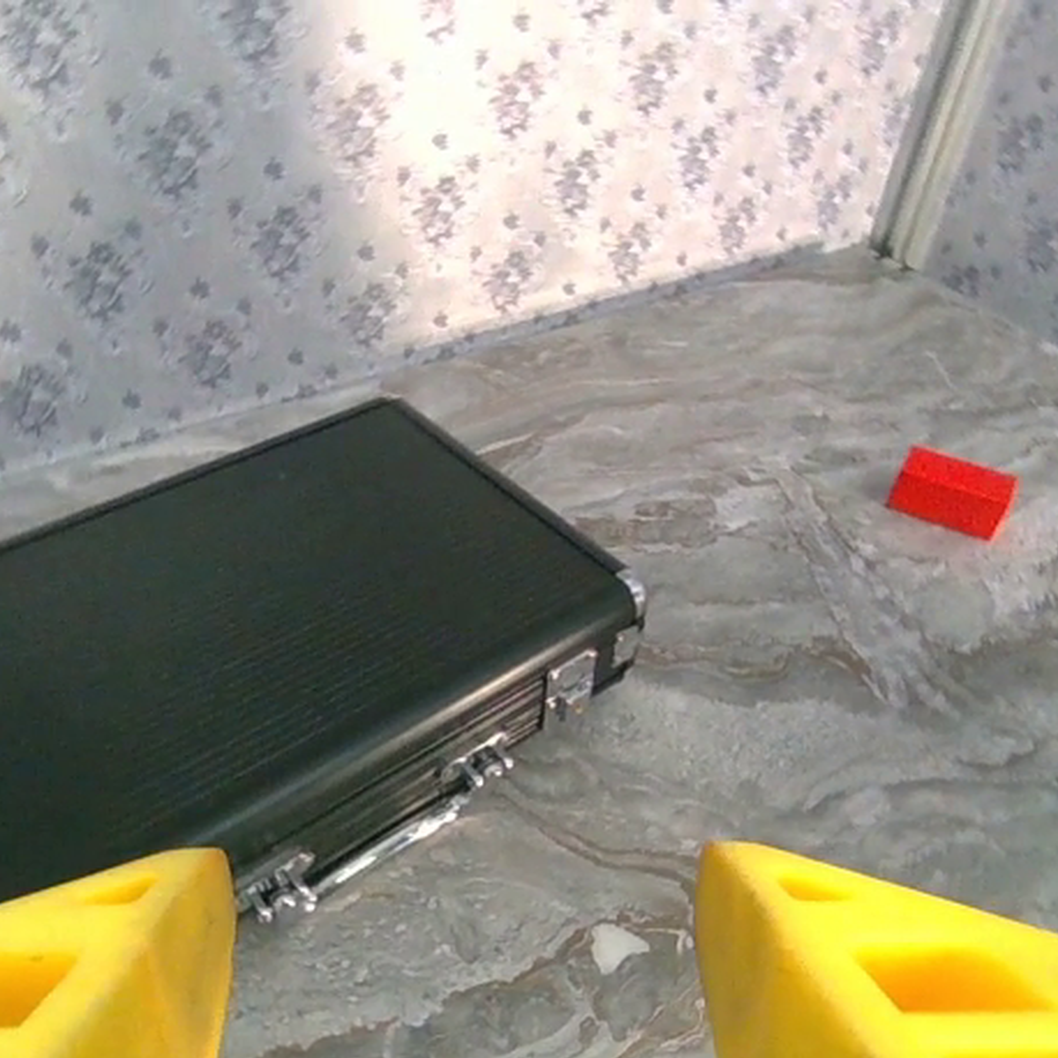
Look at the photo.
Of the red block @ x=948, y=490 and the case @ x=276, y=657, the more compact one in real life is the red block.
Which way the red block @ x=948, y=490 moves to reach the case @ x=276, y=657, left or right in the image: left.
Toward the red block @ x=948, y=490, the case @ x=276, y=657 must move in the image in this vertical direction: up.
